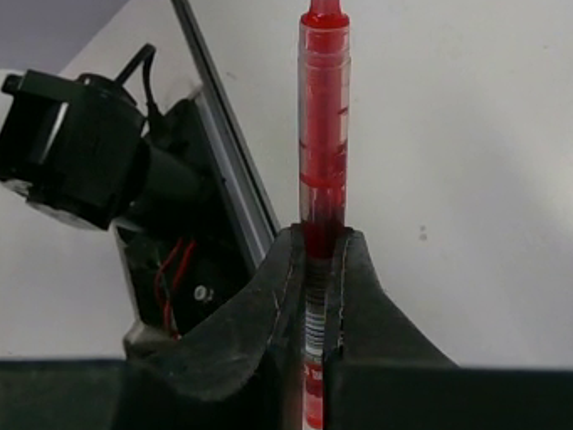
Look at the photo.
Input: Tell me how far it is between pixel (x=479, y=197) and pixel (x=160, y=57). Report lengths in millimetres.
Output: 359 mm
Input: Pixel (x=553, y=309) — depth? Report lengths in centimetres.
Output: 30.6 cm
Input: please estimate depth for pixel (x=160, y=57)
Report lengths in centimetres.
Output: 60.3 cm
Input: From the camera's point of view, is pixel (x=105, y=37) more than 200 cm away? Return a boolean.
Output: false
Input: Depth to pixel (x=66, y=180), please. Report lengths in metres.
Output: 0.395 m
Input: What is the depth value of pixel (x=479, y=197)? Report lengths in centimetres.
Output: 35.2 cm
